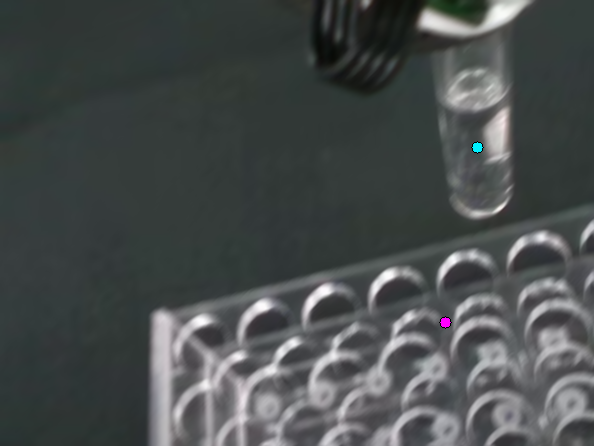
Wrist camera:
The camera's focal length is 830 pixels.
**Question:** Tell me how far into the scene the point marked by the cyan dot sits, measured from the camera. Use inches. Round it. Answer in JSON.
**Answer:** {"answer_in": 12}

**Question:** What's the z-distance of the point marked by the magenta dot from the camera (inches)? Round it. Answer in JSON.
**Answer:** {"answer_in": 13}

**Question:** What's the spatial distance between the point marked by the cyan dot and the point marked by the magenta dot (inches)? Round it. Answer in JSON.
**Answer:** {"answer_in": 3}

